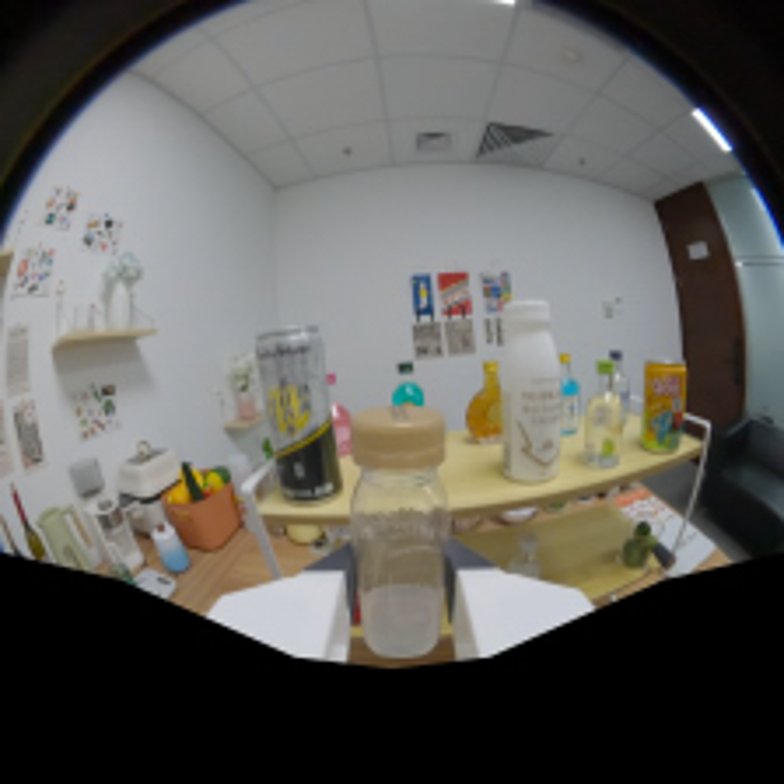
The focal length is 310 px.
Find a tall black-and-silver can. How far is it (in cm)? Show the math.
Location: (299, 418)
Endpoints: (268, 418), (331, 410)
Size in the image = sqrt((331 - 268)**2 + (418 - 410)**2) = 64 px
Physical size ~ 5.0 cm
Distance from the camera = focal length * physical size / size in the image = 310 * 5.0 / 64 = 24.2 cm
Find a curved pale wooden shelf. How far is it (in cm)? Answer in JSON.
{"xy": [596, 477], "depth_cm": 21.1}
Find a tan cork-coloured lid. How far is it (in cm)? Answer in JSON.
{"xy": [400, 439], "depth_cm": 9.3}
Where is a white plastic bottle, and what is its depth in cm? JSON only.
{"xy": [530, 393], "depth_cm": 21.6}
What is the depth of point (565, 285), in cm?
188.5
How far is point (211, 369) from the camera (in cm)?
124.4
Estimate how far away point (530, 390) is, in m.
0.21
